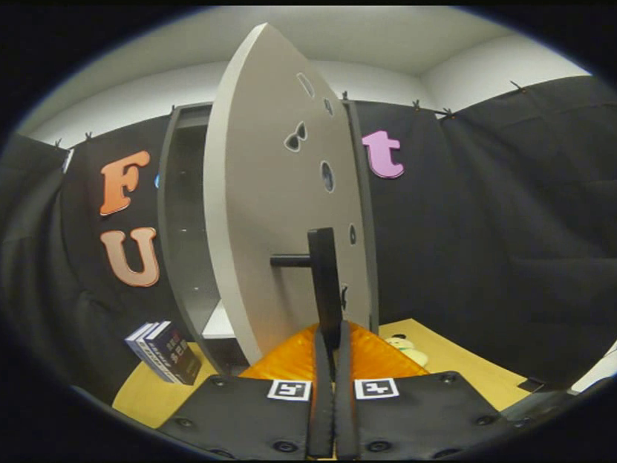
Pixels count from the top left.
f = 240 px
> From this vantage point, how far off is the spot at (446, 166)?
About 1.176 meters.
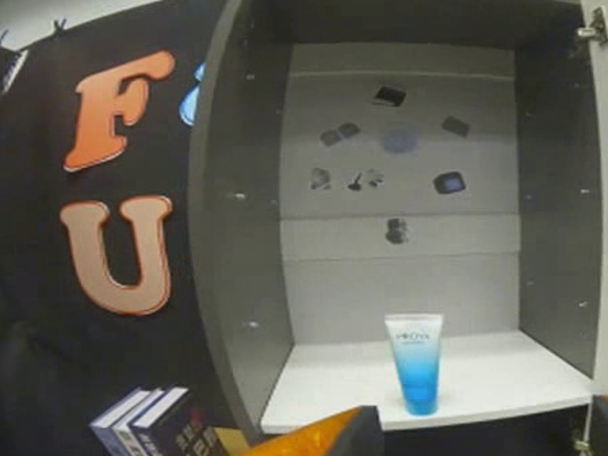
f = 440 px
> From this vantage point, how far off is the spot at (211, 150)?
About 0.387 meters.
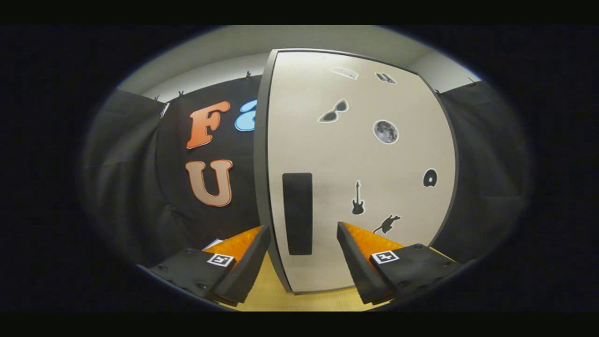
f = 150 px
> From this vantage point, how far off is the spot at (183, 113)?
About 0.796 meters.
